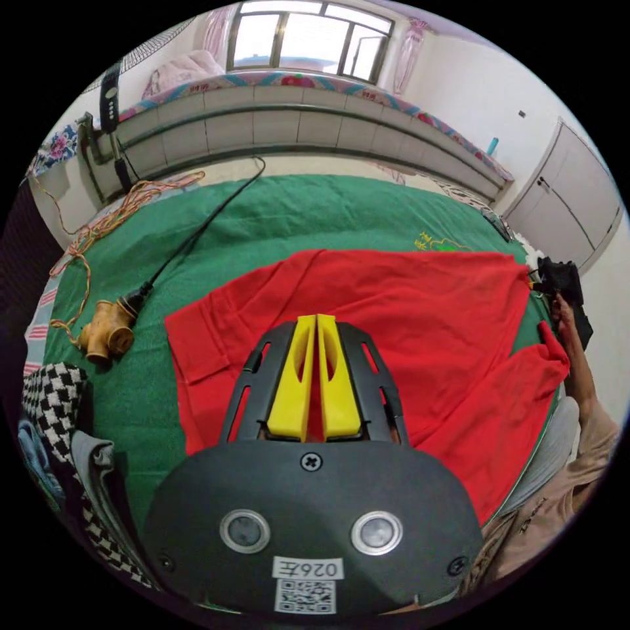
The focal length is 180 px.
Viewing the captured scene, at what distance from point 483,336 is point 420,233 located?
217 mm

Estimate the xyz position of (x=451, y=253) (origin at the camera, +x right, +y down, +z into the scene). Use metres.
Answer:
(0.247, -0.124, 0.276)

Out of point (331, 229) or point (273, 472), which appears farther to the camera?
point (331, 229)

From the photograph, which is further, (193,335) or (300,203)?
(300,203)

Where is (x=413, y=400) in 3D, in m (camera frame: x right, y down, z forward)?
(0.091, 0.076, 0.153)

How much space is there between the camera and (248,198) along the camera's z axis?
0.818 feet

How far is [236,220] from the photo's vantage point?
0.235m

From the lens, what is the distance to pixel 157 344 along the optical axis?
0.502 ft

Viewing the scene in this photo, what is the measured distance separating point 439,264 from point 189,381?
1.179ft

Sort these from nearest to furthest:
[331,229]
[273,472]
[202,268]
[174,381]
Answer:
[273,472]
[174,381]
[202,268]
[331,229]

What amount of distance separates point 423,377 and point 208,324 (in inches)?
8.45

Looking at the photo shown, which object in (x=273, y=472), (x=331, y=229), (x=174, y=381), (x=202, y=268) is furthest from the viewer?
(x=331, y=229)

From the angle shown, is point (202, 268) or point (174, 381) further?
point (202, 268)

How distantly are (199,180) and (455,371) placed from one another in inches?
23.05

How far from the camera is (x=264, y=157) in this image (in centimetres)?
39.3

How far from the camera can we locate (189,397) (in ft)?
0.426

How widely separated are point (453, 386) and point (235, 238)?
331 mm

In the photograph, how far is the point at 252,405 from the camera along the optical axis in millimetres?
68

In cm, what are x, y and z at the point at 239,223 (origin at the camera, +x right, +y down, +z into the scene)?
(-11.5, -14.2, 23.5)

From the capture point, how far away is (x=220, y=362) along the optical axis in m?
0.143

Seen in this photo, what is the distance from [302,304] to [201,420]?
13.9cm

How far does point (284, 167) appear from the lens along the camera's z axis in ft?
1.135

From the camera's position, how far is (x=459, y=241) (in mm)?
325
